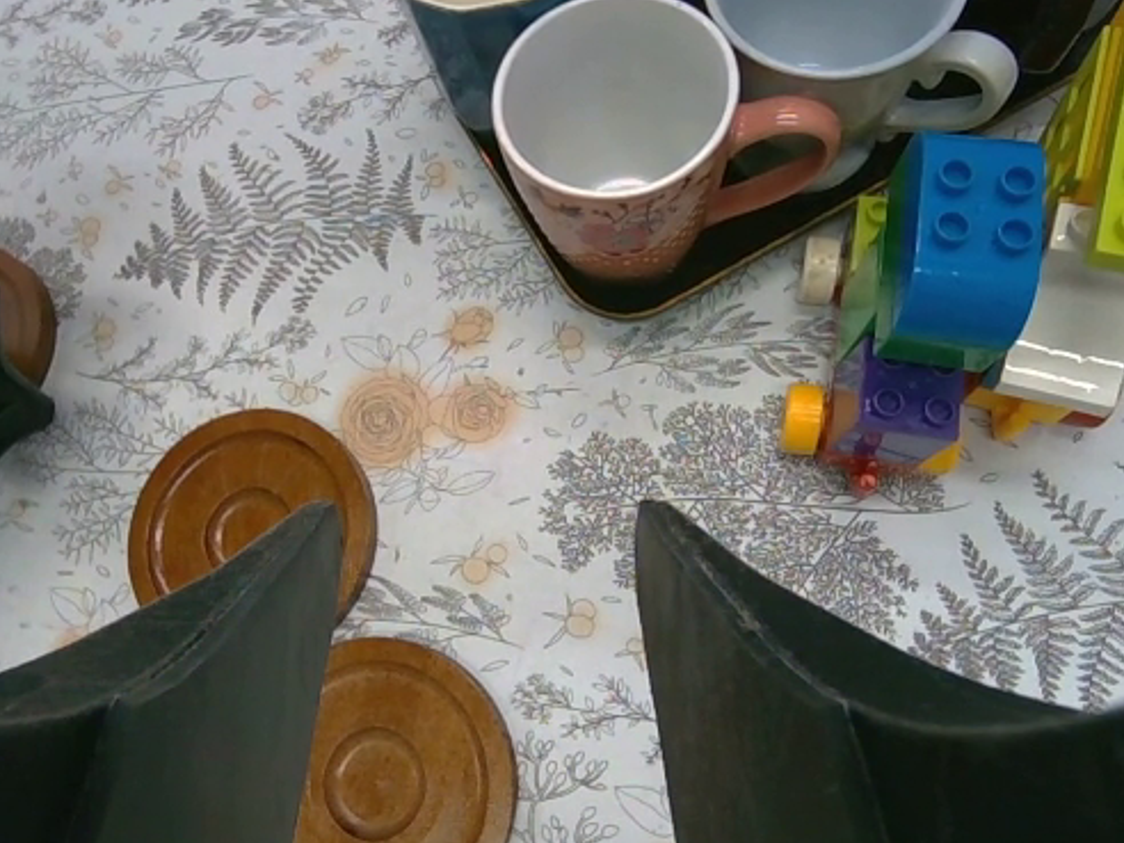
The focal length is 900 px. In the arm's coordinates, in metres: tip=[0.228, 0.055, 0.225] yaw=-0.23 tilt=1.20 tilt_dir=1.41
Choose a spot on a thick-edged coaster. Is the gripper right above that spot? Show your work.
Thick-edged coaster: pixel (247, 469)
Where the gripper would land: (601, 627)
Gap right in the picture: about -0.150 m
Gap up in the picture: about 0.069 m
Picture right, in the arm's axes = (cos(yaw), sin(yaw)) = (cos(-0.23), sin(-0.23)) = (0.974, -0.228)
Picture up, in the arm's axes = (-sin(yaw), cos(yaw)) = (0.228, 0.974)
Move = gap right * picture right + gap up * picture up = -0.150 * (0.974, -0.228) + 0.069 * (0.228, 0.974) = (-0.130, 0.101) m
Goal = tip + move = (0.228, 0.055) + (-0.130, 0.101) = (0.098, 0.156) m
Distance to move = sqrt((-0.130)^2 + 0.101^2) = 0.165 m
Lined up (within 0.02 m)? 0.165 >= 0.02, so no
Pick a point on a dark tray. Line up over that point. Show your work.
Dark tray: pixel (739, 241)
Where the gripper would land: (601, 627)
Gap right in the picture: about 0.063 m
Gap up in the picture: about 0.147 m
Picture right, in the arm's axes = (cos(yaw), sin(yaw)) = (cos(-0.23), sin(-0.23)) = (0.974, -0.228)
Picture up, in the arm's axes = (-sin(yaw), cos(yaw)) = (0.228, 0.974)
Move = gap right * picture right + gap up * picture up = 0.063 * (0.974, -0.228) + 0.147 * (0.228, 0.974) = (0.095, 0.129) m
Goal = tip + move = (0.228, 0.055) + (0.095, 0.129) = (0.323, 0.184) m
Distance to move = sqrt(0.095^2 + 0.129^2) = 0.160 m
Lined up already (within 0.02 m)? 0.160 >= 0.02, so no
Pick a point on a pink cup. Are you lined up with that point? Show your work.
Pink cup: pixel (622, 122)
Where the gripper would land: (601, 627)
Gap right in the picture: about 0.021 m
Gap up in the picture: about 0.178 m
Picture right, in the arm's axes = (cos(yaw), sin(yaw)) = (cos(-0.23), sin(-0.23)) = (0.974, -0.228)
Picture up, in the arm's axes = (-sin(yaw), cos(yaw)) = (0.228, 0.974)
Move = gap right * picture right + gap up * picture up = 0.021 * (0.974, -0.228) + 0.178 * (0.228, 0.974) = (0.061, 0.169) m
Goal = tip + move = (0.228, 0.055) + (0.061, 0.169) = (0.289, 0.224) m
Distance to move = sqrt(0.061^2 + 0.169^2) = 0.180 m
Lined up (within 0.02 m)? 0.180 >= 0.02, so no
